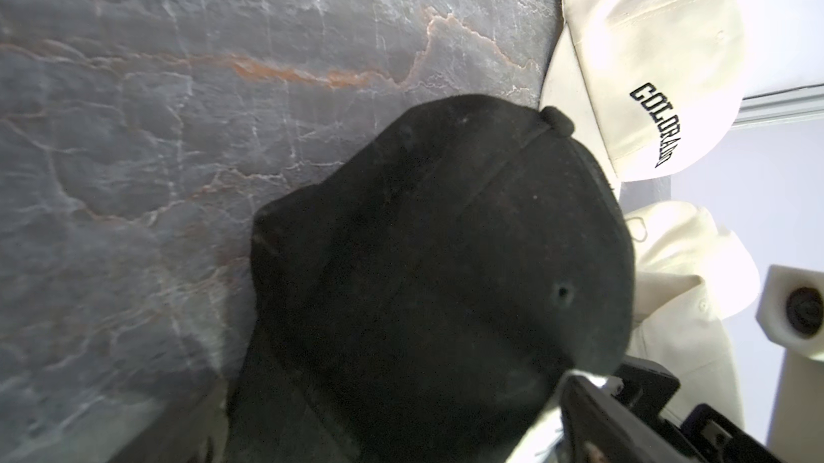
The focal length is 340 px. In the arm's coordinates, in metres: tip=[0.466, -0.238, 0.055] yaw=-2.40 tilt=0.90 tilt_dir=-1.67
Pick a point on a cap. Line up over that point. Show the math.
Cap: pixel (642, 77)
Going straight down, the gripper lands at: (320, 362)
Gap right in the picture ~ 0.236 m
Gap up in the picture ~ 0.151 m
Picture right, in the arm's axes = (cos(yaw), sin(yaw)) = (cos(-2.40), sin(-2.40)) = (-0.737, -0.675)
Picture up, in the arm's axes = (-sin(yaw), cos(yaw)) = (0.675, -0.737)
Move = gap right * picture right + gap up * picture up = 0.236 * (-0.737, -0.675) + 0.151 * (0.675, -0.737) = (-0.072, -0.271) m
Target = tip + move = (0.466, -0.238) + (-0.072, -0.271) = (0.394, -0.509) m
Distance to move = sqrt((-0.072)**2 + (-0.271)**2) = 0.280 m
Lined up before the move (within 0.02 m)? 0.280 >= 0.02, so no
